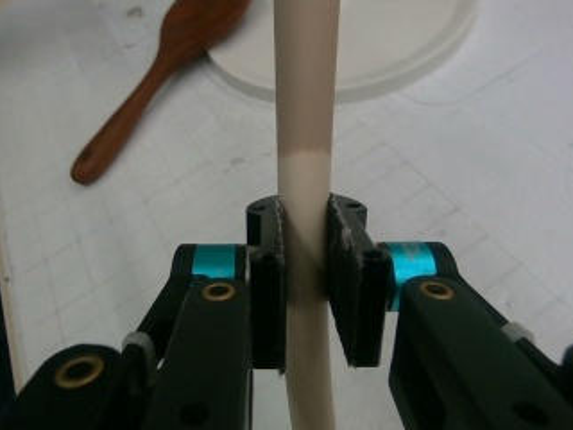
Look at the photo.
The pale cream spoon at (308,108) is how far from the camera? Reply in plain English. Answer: Approximately 0.086 metres.
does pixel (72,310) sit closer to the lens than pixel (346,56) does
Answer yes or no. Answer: Yes.
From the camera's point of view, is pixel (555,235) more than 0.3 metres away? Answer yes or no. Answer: No.
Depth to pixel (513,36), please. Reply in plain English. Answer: I'd say 0.263 metres.
